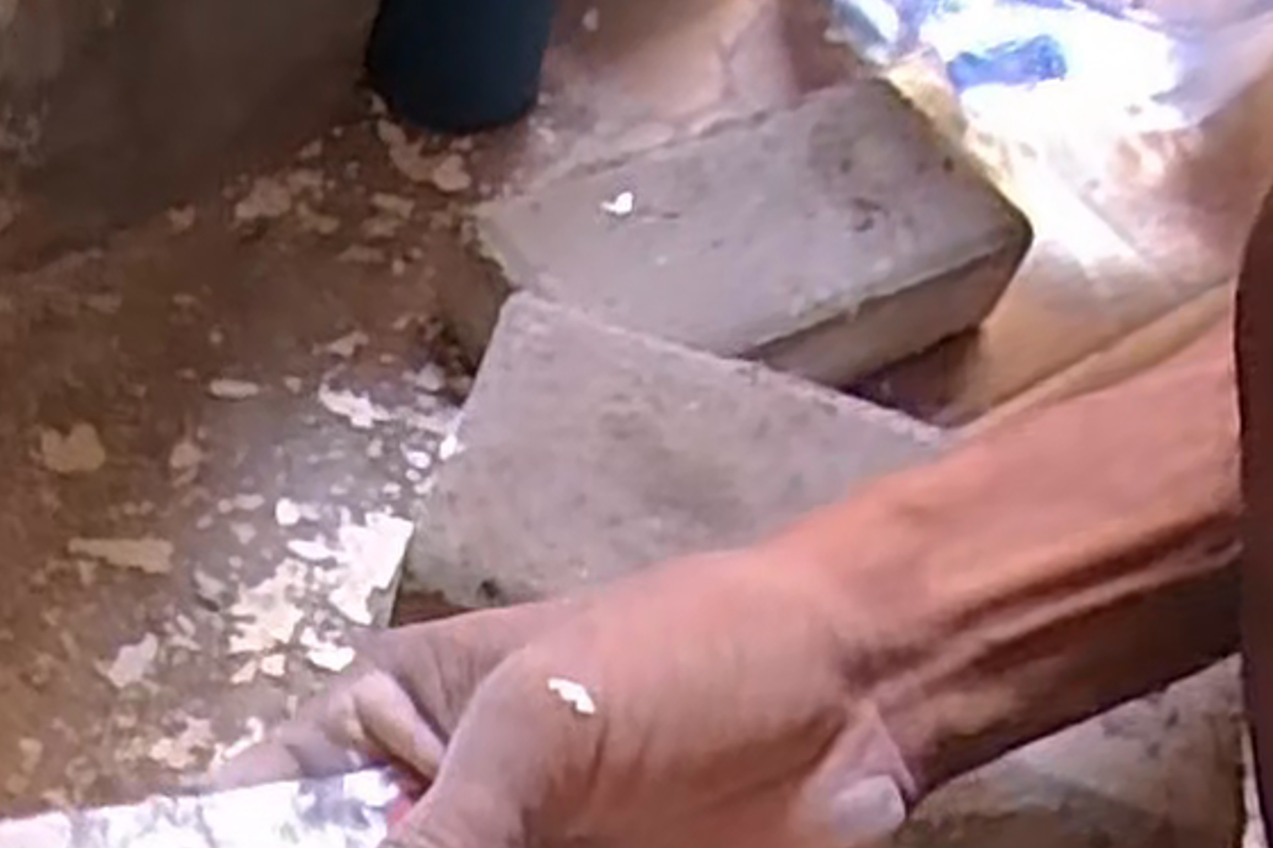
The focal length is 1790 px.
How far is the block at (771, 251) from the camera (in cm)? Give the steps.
Edges: (467, 354), (991, 180)
Physical span ≈ 21.9 cm
Span in the image = sqrt((991 - 467)^2 + (354 - 180)^2) = 552 px
Distance = focal length * physical span / span in the image = 1790 * 21.9 / 552 = 71.0 cm
